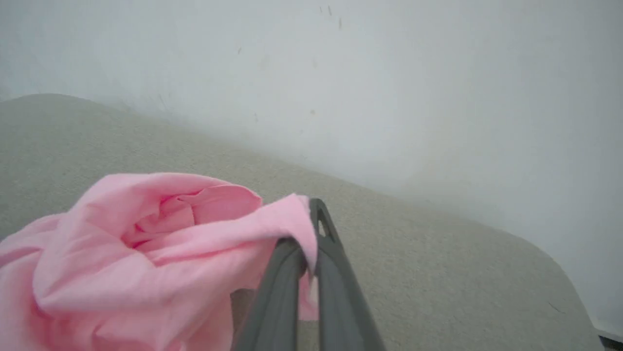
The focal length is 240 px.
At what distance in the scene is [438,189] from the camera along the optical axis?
1.533 feet

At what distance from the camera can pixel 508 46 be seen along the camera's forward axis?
0.983ft

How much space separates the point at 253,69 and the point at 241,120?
124 mm

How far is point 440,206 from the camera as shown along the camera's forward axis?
0.487 meters

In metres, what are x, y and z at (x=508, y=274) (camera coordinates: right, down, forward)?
(0.248, 0.124, 0.288)

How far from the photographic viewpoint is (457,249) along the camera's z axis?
12.05 inches

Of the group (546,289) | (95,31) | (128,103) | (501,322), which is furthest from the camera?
(128,103)

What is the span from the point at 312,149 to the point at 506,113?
33.4 centimetres

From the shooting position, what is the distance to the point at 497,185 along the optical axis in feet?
1.377

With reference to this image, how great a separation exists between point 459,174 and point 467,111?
0.122 m

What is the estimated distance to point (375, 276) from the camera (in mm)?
252

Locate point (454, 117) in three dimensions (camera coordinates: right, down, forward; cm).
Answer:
(23.1, -9.0, 37.7)

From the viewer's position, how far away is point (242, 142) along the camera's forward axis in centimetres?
57.2

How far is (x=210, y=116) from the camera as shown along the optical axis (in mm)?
559

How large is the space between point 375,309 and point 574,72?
38.7cm

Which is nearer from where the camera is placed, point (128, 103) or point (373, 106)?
point (373, 106)

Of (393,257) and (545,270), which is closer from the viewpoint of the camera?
(393,257)

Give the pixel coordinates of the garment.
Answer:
(161,253)
